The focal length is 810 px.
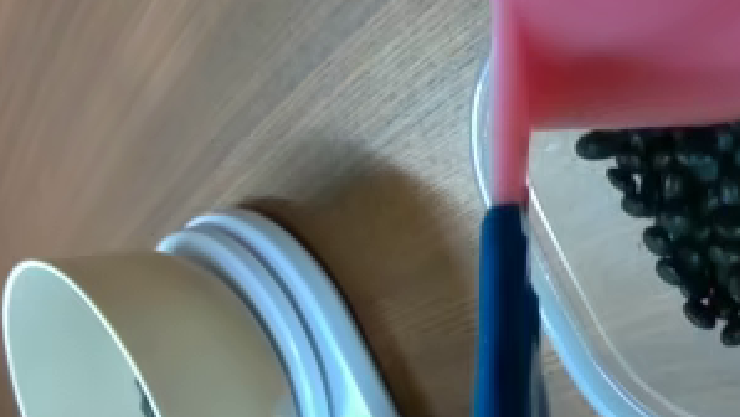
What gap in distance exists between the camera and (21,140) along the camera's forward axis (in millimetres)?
637

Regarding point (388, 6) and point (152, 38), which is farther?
point (152, 38)

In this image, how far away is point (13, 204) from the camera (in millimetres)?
693

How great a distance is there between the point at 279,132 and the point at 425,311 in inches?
4.33

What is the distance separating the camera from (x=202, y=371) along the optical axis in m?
0.33

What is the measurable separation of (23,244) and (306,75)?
1.404ft

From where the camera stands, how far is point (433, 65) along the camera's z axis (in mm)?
297

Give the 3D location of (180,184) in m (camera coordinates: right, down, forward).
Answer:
(-0.102, -0.014, 0.473)

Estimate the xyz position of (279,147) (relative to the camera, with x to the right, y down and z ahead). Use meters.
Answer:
(-0.040, -0.029, 0.388)

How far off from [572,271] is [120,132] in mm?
326

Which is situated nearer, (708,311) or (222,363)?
(708,311)

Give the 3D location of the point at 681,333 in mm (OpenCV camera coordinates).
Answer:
(100, 41, 247)

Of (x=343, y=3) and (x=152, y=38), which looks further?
(x=152, y=38)

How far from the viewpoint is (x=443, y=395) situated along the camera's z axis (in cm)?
34.9

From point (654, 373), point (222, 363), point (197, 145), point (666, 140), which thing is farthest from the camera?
point (197, 145)

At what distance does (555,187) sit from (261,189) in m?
0.18

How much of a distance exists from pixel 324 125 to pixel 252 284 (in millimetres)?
76

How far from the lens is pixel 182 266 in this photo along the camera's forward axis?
1.208 feet

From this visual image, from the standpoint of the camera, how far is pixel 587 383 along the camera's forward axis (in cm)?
18.6

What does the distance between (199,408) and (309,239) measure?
102mm

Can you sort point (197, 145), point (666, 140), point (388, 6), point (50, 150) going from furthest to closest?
point (50, 150) → point (197, 145) → point (388, 6) → point (666, 140)

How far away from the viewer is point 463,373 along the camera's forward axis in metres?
0.33

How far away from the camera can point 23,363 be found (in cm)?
42.6
